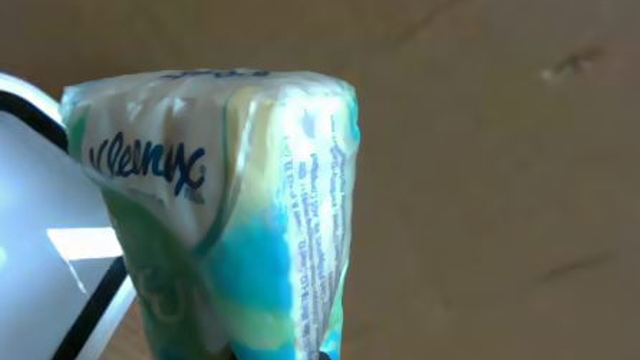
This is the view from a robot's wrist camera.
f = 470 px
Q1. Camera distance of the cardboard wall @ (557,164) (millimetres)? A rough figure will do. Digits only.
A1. 198

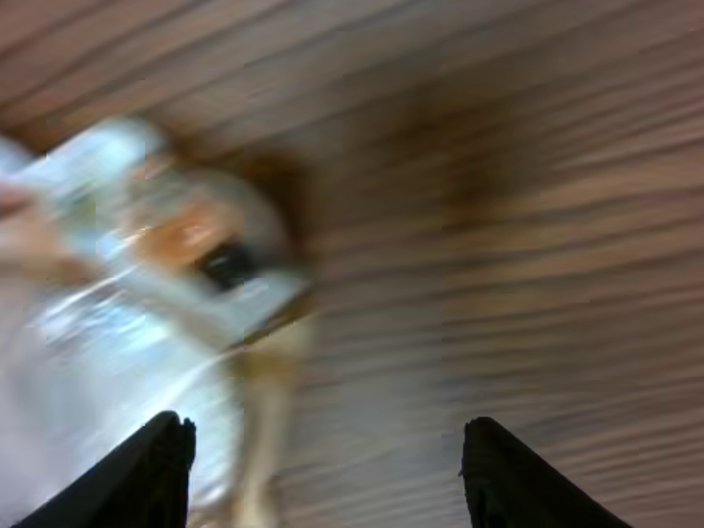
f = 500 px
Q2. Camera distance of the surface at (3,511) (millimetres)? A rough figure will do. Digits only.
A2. 166

